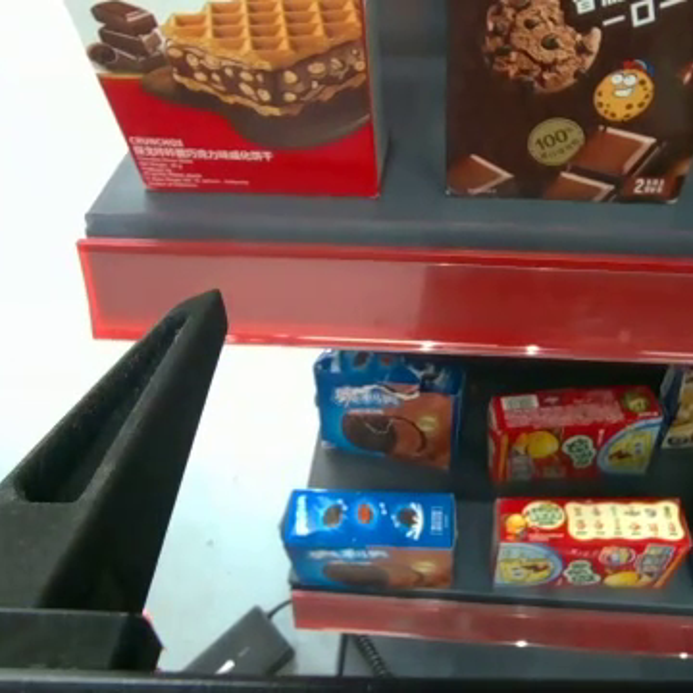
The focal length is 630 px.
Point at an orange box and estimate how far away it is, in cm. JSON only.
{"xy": [576, 541], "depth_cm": 49.7}
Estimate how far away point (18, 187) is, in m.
1.74
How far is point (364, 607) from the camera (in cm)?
55.3
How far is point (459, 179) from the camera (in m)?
0.25
